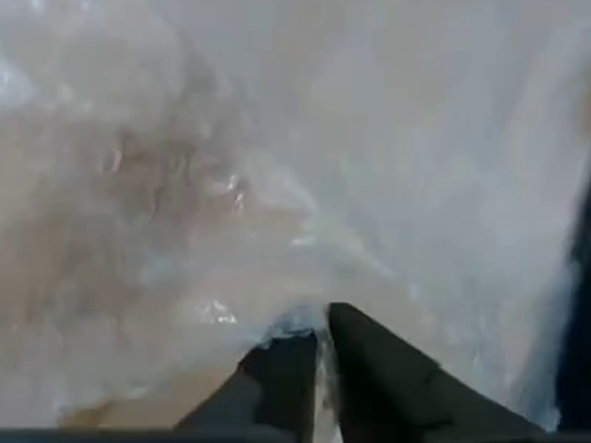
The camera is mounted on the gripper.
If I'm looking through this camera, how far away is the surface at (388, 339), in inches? 3.4
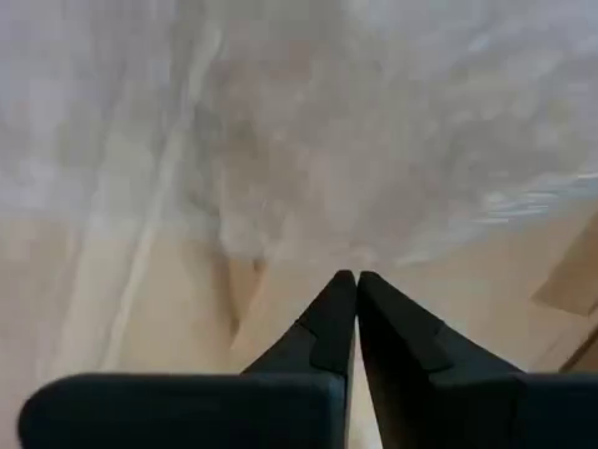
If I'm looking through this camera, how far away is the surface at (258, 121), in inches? 5.4
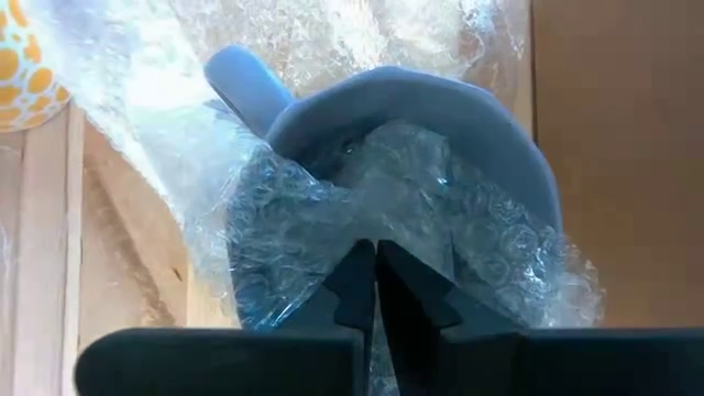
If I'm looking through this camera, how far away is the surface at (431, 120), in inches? 4.4
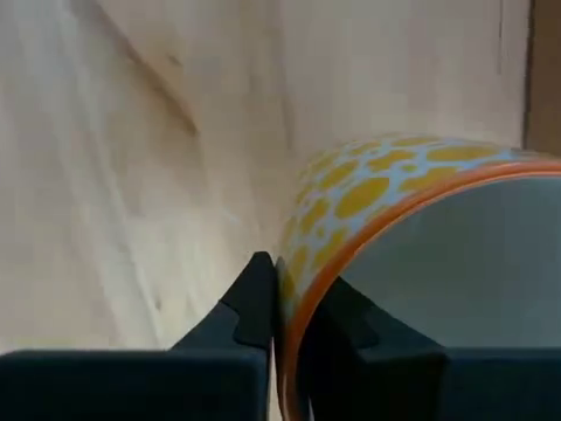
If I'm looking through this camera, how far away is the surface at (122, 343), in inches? 8.1
